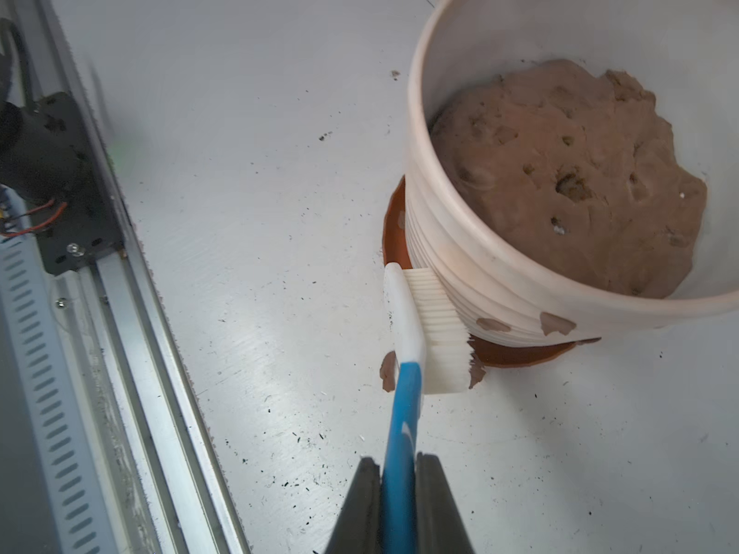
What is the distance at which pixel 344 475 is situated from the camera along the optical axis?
10.08 inches

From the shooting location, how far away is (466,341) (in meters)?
0.121

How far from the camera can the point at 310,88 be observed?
35.7 cm

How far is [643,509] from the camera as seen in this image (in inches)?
9.73

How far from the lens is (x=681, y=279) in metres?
0.167

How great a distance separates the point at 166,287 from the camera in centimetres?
30.0

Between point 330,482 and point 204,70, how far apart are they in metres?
0.426

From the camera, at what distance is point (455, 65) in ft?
0.596

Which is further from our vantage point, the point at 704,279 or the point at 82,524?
the point at 82,524

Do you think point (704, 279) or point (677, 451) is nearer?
point (704, 279)

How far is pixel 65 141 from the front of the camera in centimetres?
32.8

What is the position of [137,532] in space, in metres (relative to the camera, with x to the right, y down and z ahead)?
(-0.186, 0.191, 0.246)

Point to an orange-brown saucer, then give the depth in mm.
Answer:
(394, 231), 281 mm

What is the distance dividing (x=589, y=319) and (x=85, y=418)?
37.8 centimetres

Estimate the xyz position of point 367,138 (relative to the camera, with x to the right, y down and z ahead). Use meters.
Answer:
(-0.001, -0.139, 0.340)

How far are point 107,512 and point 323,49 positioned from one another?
47.2 cm

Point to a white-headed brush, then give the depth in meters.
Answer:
[435,331], 0.123 meters

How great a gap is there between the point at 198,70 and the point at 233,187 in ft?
0.490

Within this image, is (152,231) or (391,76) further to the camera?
(391,76)
